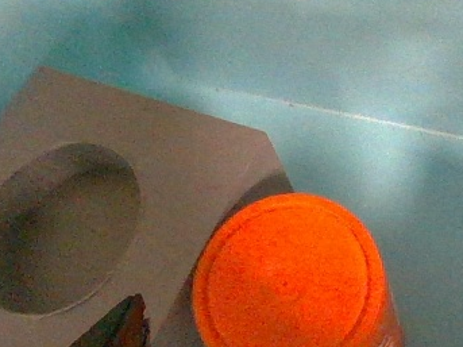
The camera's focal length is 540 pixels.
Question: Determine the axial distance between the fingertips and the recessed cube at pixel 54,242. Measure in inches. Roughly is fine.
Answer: Still 2 inches.

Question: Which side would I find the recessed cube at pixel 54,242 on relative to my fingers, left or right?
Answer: The recessed cube at pixel 54,242? left.

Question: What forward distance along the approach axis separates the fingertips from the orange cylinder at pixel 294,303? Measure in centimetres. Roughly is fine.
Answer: About 2 centimetres.

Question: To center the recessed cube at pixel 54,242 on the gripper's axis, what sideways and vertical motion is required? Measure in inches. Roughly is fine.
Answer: You'd move 3 inches to the left and 1 inch down.

